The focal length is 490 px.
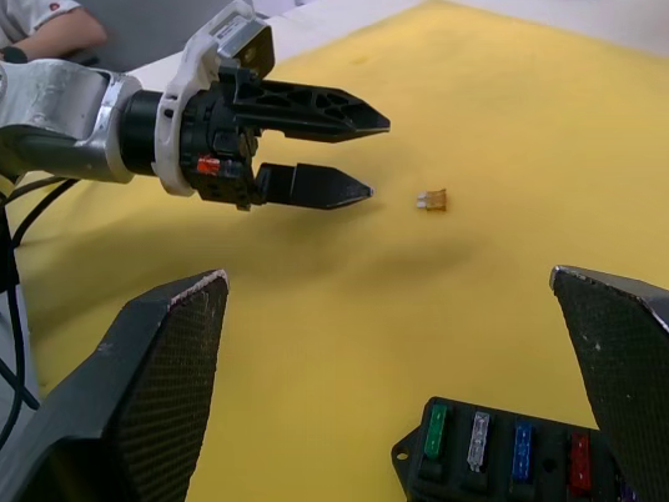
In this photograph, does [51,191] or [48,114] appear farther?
[51,191]

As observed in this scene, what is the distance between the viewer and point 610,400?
0.083 metres

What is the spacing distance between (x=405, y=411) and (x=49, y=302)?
0.232 meters

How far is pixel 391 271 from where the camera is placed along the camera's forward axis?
0.913 ft

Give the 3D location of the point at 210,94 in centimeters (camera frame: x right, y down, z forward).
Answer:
(-6.8, -8.6, 27.3)

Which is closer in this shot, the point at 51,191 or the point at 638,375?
the point at 638,375

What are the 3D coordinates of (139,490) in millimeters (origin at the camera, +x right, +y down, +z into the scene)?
(-25, 30, 64)

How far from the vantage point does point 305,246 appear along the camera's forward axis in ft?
0.992

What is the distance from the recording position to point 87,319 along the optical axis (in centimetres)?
29.5

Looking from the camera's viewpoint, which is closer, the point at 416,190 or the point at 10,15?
the point at 416,190

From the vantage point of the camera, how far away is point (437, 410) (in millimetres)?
192

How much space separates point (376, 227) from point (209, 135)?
112mm

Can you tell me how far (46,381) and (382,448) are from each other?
0.606 feet

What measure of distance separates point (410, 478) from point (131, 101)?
0.780 feet

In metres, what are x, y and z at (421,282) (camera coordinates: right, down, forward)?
(0.048, 0.017, 0.269)

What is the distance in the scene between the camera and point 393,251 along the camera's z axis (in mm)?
289

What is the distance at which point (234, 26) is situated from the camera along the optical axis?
29.7 cm

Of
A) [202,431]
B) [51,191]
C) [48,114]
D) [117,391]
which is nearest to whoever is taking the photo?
[117,391]

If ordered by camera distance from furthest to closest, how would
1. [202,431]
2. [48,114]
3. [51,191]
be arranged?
[51,191]
[48,114]
[202,431]

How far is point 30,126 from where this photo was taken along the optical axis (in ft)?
0.839

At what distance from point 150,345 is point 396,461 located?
0.156m

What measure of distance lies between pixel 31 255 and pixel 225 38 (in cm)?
20.5

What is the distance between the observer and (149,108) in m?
0.273
